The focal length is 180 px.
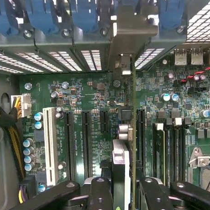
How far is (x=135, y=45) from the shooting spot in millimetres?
106

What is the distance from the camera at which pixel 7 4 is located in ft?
0.275

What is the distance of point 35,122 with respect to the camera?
0.206 metres

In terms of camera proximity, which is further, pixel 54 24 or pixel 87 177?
pixel 87 177

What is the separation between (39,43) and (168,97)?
0.490 feet

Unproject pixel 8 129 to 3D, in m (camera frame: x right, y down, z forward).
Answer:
(-0.098, 0.025, 0.185)

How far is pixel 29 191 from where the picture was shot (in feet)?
0.633

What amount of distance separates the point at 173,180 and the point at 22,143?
0.180m

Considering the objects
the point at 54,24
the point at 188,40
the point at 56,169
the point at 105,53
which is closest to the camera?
the point at 54,24

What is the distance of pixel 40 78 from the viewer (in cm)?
20.6

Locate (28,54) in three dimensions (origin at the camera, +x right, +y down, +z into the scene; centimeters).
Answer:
(-4.9, -3.2, 11.8)

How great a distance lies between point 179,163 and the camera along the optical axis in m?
0.206

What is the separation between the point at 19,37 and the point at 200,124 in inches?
7.94

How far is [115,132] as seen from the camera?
0.207 metres

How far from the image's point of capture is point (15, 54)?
4.48 inches

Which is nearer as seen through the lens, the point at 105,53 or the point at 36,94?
the point at 105,53

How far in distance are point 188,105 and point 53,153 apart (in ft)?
0.531
